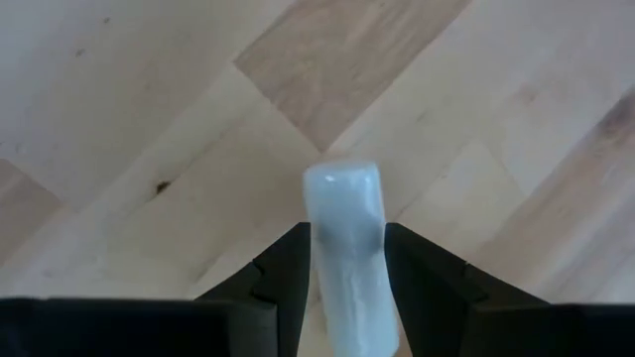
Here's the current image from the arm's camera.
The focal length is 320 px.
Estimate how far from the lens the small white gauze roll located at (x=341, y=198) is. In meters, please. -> approximately 0.114 m
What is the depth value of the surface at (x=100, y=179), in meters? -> approximately 0.111 m
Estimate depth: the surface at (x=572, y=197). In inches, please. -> approximately 6.3 in
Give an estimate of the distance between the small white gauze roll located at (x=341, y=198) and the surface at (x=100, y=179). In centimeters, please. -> approximately 8.4 cm
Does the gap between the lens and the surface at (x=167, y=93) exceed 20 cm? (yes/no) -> no
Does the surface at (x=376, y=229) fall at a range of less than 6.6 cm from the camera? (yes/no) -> no
